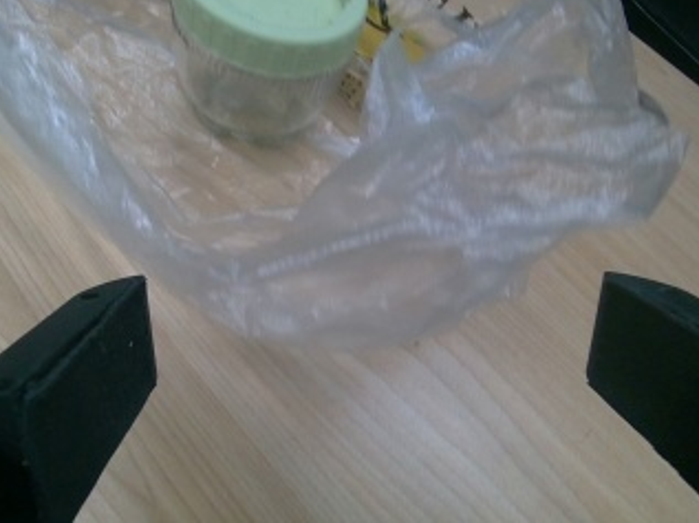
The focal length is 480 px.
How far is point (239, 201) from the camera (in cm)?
22.2
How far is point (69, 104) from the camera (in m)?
0.221
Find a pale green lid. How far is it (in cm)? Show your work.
Position in the image: (270, 54)
Edges: (184, 35), (358, 35)
Span in pixels = 358 − 184 = 174 px
Physical span ≈ 7.1 cm
Depth = focal length × physical span ÷ span in pixels = 480 × 7.1 ÷ 174 = 19.6 cm
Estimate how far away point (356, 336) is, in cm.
21.0
